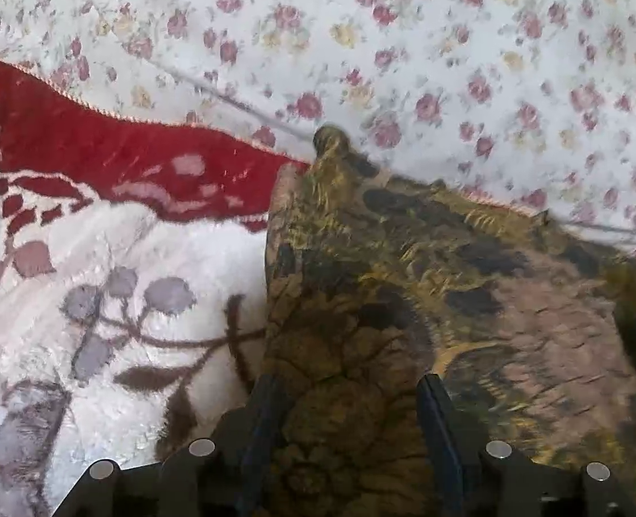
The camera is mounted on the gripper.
the spot at pixel 558,85 distance from viewpoint: 283mm.
the spot at pixel 327,228 distance from viewpoint: 187mm.
the spot at pixel 145,433 distance from viewpoint: 120mm.
the spot at pixel 211,502 distance from viewpoint: 59mm.
the spot at pixel 175,276 distance from viewpoint: 181mm.
the spot at pixel 574,44 distance from viewpoint: 267mm.
